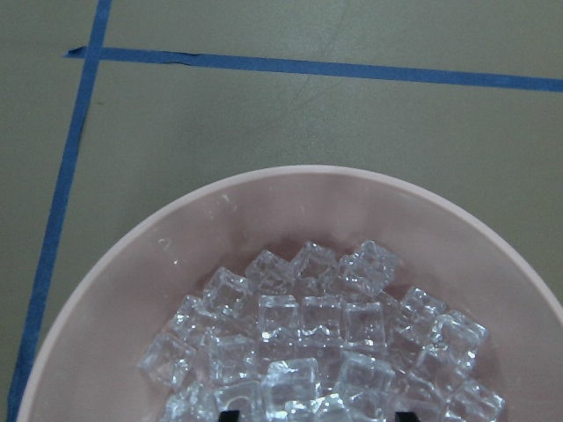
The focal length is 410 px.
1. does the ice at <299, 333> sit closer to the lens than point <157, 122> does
yes
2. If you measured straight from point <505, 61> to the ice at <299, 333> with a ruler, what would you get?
23.6 cm
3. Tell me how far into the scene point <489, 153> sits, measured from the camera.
26.6 cm
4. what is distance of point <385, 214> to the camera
17.9 cm
